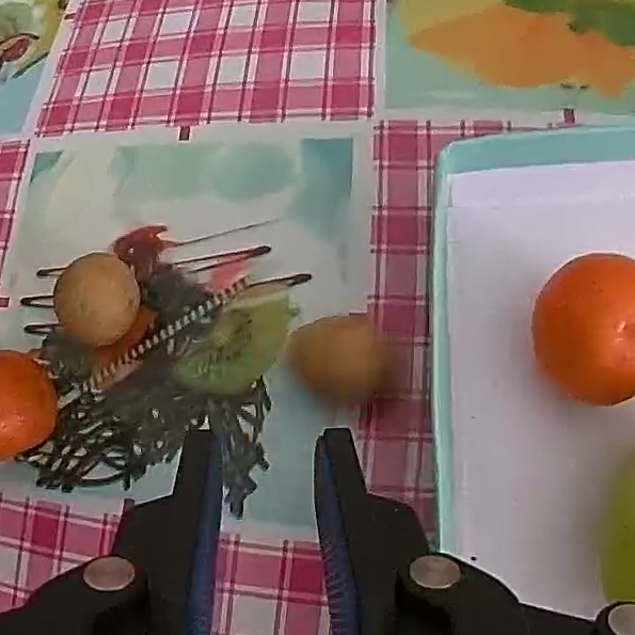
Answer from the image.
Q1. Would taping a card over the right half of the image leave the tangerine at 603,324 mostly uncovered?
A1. no

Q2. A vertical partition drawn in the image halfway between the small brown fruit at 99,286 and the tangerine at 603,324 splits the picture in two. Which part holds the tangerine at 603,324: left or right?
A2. right

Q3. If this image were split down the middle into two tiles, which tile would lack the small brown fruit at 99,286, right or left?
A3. right

